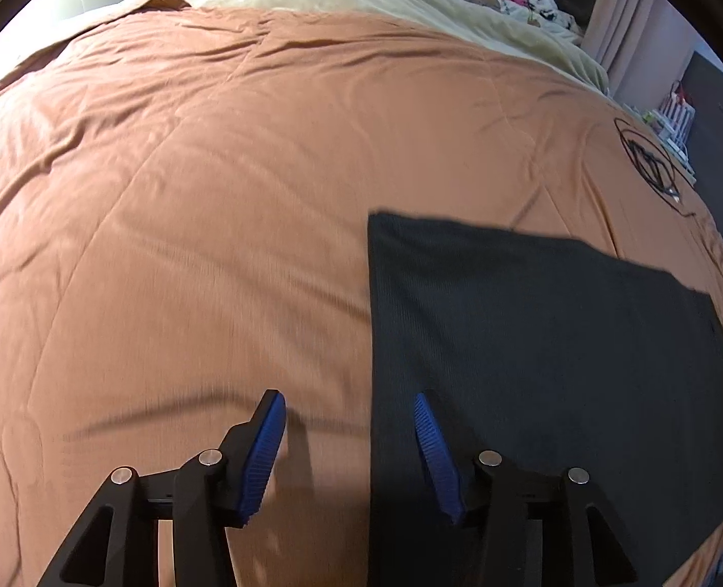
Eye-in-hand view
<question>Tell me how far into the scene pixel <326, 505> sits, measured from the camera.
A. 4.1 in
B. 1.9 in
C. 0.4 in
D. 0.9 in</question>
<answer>A</answer>
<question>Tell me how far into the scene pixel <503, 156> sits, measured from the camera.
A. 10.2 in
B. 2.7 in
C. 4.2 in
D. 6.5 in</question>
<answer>A</answer>
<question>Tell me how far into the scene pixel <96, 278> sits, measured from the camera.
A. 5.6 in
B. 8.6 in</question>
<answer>A</answer>
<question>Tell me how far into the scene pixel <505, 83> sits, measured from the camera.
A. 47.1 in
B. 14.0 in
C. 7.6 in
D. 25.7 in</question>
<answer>B</answer>
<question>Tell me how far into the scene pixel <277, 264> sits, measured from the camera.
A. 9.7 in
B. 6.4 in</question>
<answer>B</answer>
